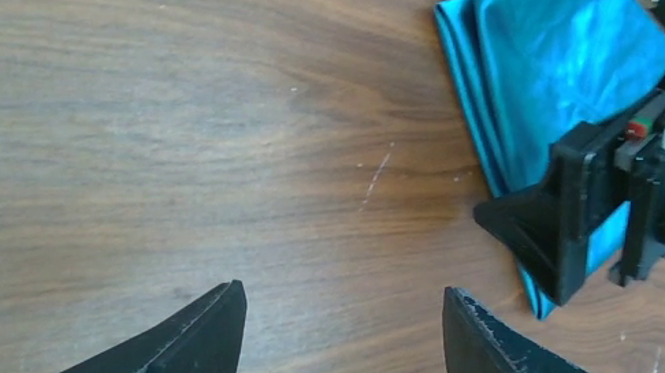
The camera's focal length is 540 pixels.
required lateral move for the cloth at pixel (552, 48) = right
